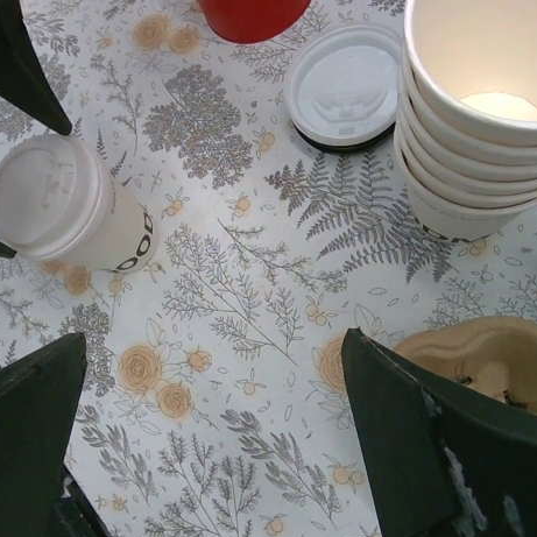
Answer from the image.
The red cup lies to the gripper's right.
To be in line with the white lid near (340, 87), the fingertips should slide 9.2 centimeters right.
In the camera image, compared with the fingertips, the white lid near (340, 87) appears higher.
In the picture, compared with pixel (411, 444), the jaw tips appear higher.
